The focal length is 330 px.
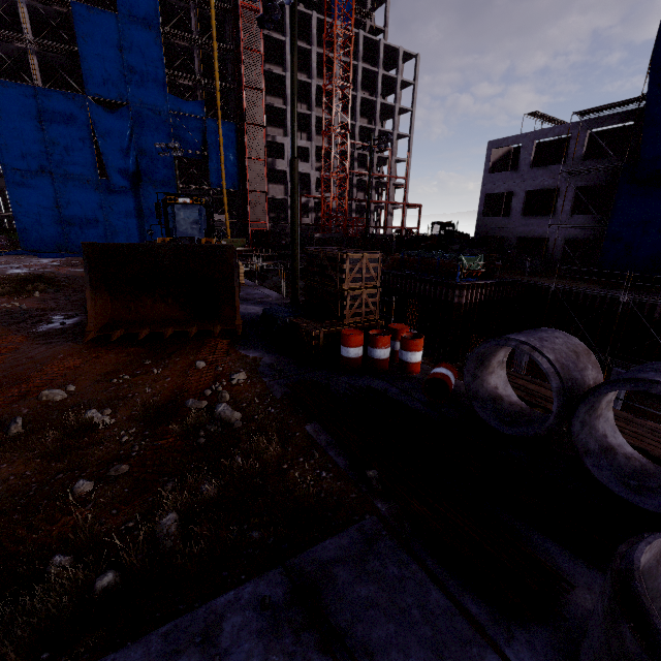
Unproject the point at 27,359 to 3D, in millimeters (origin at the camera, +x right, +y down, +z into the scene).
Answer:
(-7330, 712, 7992)

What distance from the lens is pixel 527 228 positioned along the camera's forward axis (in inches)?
1181

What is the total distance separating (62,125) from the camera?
34.3 meters

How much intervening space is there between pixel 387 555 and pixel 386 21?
247 feet

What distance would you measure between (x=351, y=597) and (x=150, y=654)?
67.0 inches

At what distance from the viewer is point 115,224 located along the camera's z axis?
38.8 metres

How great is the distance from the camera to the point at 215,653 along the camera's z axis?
266 centimetres

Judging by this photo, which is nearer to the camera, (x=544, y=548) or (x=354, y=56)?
(x=544, y=548)

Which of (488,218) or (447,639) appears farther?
(488,218)

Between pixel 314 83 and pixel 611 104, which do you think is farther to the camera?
pixel 314 83

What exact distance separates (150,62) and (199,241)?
39.1 metres

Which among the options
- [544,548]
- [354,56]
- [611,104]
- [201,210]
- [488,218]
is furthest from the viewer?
[354,56]

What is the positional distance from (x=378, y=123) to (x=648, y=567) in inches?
2522

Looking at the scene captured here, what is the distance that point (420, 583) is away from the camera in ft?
10.6

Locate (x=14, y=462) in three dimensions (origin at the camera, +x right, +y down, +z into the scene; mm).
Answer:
(-4475, 1868, 4688)

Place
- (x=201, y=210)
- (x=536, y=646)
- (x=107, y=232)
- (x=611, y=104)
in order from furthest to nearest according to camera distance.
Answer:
(x=107, y=232) > (x=611, y=104) > (x=201, y=210) > (x=536, y=646)

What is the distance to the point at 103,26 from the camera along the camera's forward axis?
3397cm

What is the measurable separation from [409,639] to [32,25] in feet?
190

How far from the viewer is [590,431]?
480 centimetres

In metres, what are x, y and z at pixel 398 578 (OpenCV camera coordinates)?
(0.67, 2.45, 3.27)

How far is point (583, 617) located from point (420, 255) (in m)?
24.3

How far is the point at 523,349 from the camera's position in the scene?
5.04 metres

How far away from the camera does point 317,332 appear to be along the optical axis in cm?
823
